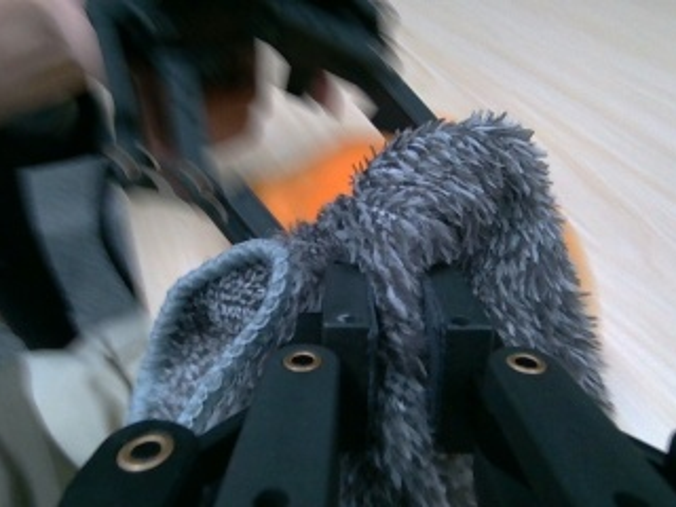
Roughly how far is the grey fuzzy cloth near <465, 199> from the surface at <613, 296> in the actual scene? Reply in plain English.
Close to 0.163 metres.
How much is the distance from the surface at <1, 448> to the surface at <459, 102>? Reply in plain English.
Around 0.383 metres, point to point.
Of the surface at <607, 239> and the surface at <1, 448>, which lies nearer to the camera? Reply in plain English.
The surface at <607, 239> is in front.
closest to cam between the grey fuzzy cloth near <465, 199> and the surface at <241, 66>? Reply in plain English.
Pretty sure it's the grey fuzzy cloth near <465, 199>.
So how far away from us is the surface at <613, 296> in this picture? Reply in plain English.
0.217 metres, roughly.
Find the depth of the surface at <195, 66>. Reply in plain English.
Around 0.160 metres.
